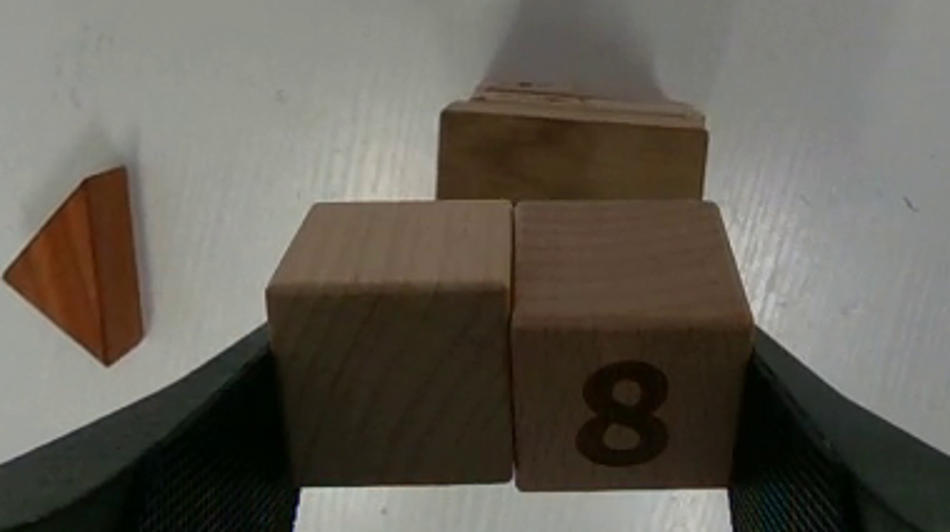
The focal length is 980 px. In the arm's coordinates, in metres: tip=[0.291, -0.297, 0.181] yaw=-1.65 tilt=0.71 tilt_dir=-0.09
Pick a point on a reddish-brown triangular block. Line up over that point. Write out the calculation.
Reddish-brown triangular block: pixel (81, 263)
Where the gripper would land: (517, 329)
Offset right in the image ≈ -0.138 m
Offset up in the image ≈ -0.024 m, after correcting for the viewing angle (in raw pixels, the point is above the landing spot)
Image right, in the arm's axes = (cos(yaw), sin(yaw)) = (cos(-1.65), sin(-1.65)) = (-0.079, -0.997)
Image up, in the arm's axes = (-sin(yaw), cos(yaw)) = (0.997, -0.079)
Move = offset right * image right + offset up * image up = -0.138 * (-0.079, -0.997) + (-0.024) * (0.997, -0.079) = (-0.013, 0.139) m
Goal = tip + move = (0.291, -0.297) + (-0.013, 0.139) = (0.278, -0.158) m
Distance to move = sqrt((-0.013)^2 + 0.139^2) = 0.140 m
Lined up to begin with (within 0.02 m)? 0.140 >= 0.02, so no
